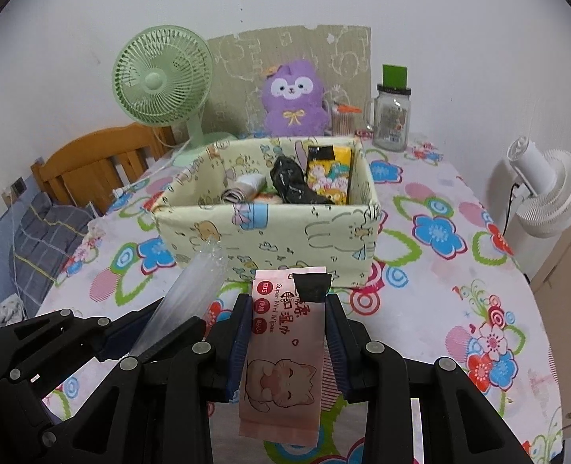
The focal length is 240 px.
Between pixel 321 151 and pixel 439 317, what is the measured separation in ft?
0.707

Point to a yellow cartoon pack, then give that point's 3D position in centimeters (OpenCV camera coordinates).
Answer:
(326, 175), at (4.8, -6.5, 27.4)

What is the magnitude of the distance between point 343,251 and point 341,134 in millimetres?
418

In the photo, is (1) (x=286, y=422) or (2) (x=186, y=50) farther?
(2) (x=186, y=50)

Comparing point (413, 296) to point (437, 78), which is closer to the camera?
point (413, 296)

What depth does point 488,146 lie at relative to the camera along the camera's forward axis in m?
0.511

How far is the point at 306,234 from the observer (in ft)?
0.604

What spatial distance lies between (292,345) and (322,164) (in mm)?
214

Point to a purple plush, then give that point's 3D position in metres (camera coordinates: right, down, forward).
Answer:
(292, 98), at (0.015, -0.276, 0.453)

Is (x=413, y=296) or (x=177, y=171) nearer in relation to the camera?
(x=413, y=296)

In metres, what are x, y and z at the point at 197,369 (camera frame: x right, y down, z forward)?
(-0.028, 0.043, 0.064)

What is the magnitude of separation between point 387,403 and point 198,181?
0.902ft

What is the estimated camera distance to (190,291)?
0.424 feet

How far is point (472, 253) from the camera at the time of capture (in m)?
0.241

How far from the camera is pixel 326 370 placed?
17.1 cm

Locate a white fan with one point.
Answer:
[543,194]

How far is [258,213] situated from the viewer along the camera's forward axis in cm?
17.7

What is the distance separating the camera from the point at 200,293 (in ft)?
0.433

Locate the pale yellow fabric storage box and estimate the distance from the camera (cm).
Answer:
[289,234], 18.6 cm

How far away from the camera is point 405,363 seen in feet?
0.215

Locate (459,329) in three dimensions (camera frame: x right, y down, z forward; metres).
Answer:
(0.166, 0.091, 0.176)

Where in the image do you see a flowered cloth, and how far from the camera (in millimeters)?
[440, 246], 257 millimeters

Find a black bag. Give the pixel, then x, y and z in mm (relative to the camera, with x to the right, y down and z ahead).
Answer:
(289, 178), at (4, -57, 256)
